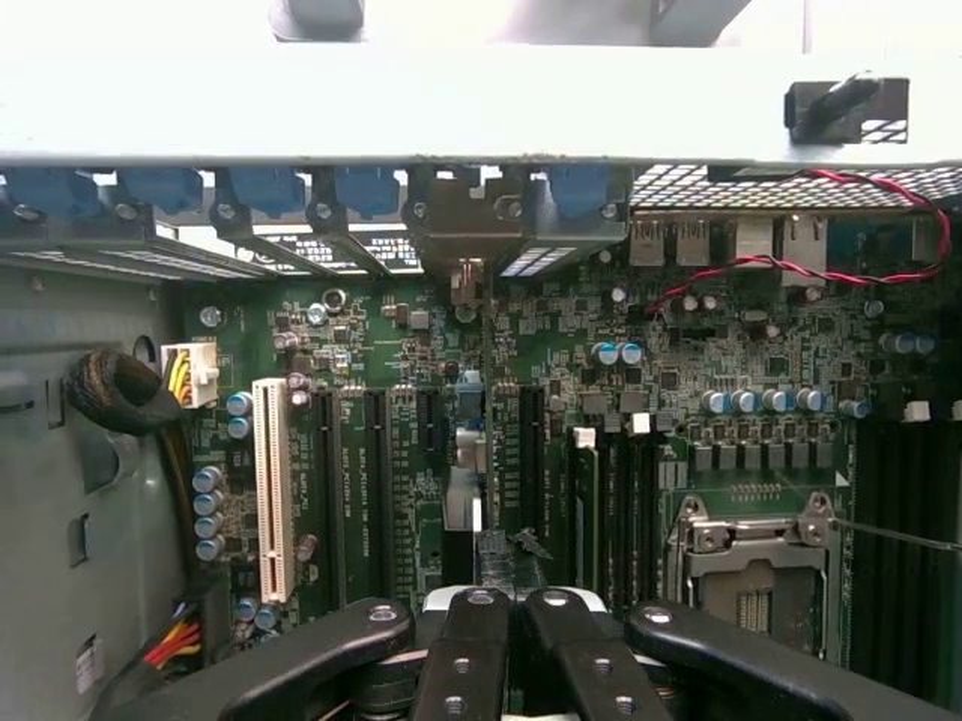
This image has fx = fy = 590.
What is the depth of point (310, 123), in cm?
8.4
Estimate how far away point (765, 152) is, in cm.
8.9
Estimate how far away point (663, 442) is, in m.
0.231
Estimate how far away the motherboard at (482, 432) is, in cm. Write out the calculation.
True size ≈ 27.5 cm
Edges: (192, 424), (857, 444)
Size in pixels = √((857 − 192)² + (444 − 424)²) = 665 px
Distance = focal length × true size / size in pixels = 590 × 27.5 / 665 = 24.4 cm
